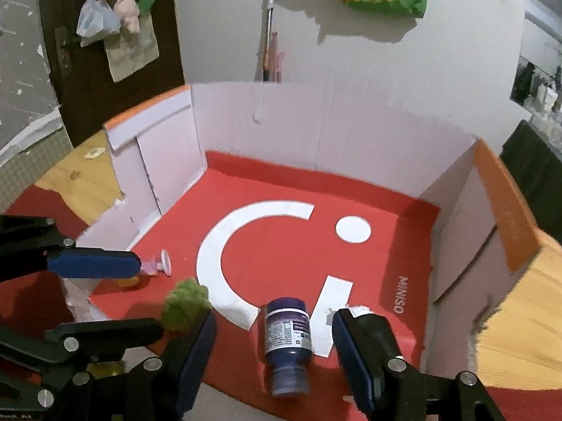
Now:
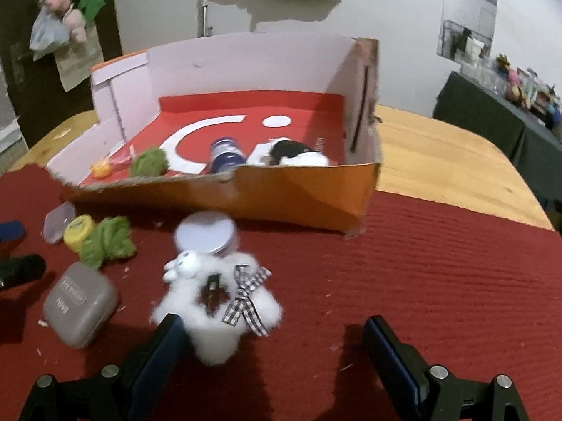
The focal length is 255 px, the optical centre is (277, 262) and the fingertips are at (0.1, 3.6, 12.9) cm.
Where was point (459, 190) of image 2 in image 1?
[518, 353]
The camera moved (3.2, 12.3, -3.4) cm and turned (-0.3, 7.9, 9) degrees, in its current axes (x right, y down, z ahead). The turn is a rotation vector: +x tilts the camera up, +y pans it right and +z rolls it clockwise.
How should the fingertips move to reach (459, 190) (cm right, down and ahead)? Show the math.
In image 1: (518, 353)
Lens distortion: too large to triangulate
Depth by eye ≈ 21.0 cm
Right of the camera ≈ 19.0 cm
Down from the camera ≈ -7.5 cm
From the fingertips = (right, down, depth) - fingertips = (19.0, -7.5, 21.0) - (0.1, 3.6, 12.9) = (18.9, -11.1, 8.1) cm
Between the fingers? no
